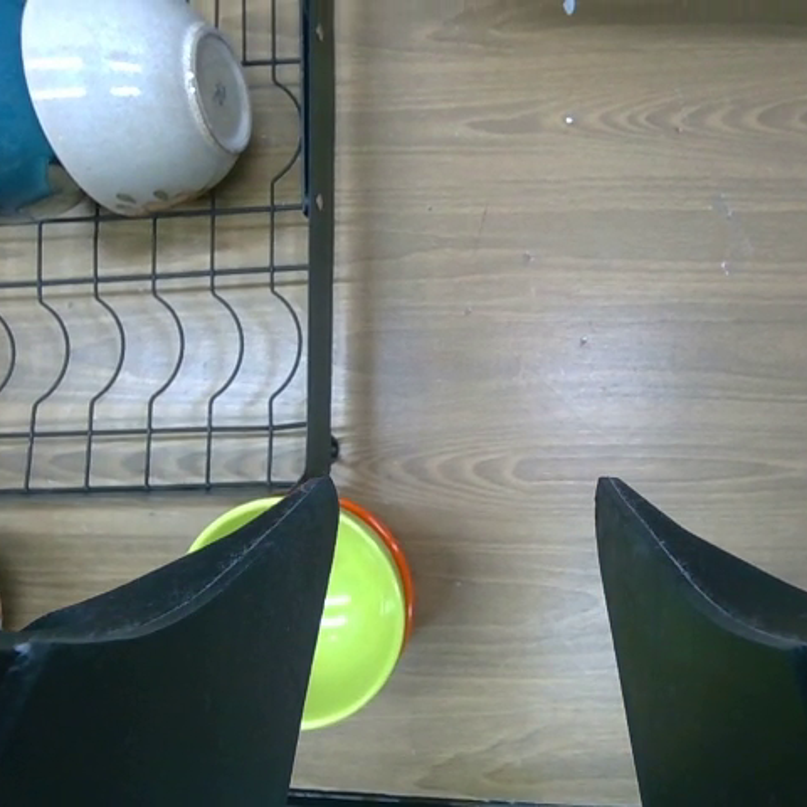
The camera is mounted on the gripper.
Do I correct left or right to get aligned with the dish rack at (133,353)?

Left for the dish rack at (133,353).

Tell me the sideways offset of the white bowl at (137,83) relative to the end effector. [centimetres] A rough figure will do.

Best guess: 15 centimetres left.

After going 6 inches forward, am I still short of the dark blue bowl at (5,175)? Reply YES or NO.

YES

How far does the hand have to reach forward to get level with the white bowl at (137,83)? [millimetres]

I'd say 224 millimetres.

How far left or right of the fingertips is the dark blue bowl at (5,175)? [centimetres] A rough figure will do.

Around 23 centimetres left.

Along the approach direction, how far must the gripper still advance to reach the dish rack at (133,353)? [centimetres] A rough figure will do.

Estimated 20 centimetres.

